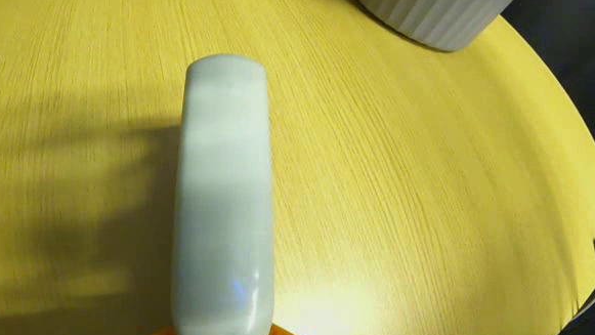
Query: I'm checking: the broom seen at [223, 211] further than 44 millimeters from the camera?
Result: yes
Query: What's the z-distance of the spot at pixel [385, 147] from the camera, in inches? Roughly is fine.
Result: The spot at pixel [385, 147] sits about 10 inches away.
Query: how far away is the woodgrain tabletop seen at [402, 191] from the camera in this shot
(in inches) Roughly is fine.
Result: It's 9 inches away.
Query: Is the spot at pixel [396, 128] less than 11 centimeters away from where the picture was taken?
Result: no
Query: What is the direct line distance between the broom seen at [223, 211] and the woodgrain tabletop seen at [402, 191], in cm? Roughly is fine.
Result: 17 centimeters
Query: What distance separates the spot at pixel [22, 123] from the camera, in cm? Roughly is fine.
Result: Roughly 17 centimeters from the viewpoint.
